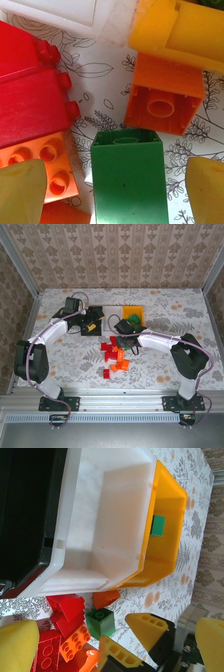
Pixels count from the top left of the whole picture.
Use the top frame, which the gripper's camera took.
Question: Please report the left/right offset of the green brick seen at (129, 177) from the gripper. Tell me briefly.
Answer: Just about 0.6 cm to the right.

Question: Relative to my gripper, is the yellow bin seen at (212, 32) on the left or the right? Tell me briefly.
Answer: Right for the yellow bin seen at (212, 32).

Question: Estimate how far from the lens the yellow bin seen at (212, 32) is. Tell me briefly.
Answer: About 9.3 cm from the camera.

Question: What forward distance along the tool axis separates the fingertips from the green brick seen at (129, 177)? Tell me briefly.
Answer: 0.7 cm in the pointing direction.

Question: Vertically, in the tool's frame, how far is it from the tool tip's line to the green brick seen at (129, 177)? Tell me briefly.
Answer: Looks like 1.2 cm down.

